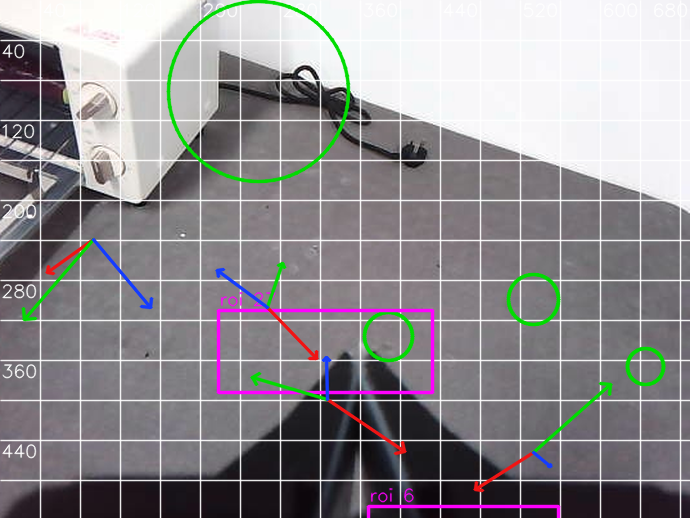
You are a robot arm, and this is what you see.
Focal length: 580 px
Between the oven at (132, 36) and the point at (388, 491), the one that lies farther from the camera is the oven at (132, 36).
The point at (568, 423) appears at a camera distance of 59.9 cm.
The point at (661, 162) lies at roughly 84.8 cm from the camera.
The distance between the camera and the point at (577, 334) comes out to 67.8 cm.
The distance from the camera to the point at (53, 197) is 60.5 cm.
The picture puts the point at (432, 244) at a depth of 72.9 cm.
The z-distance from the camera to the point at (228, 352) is 57.8 cm.
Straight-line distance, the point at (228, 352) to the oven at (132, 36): 30.7 cm.
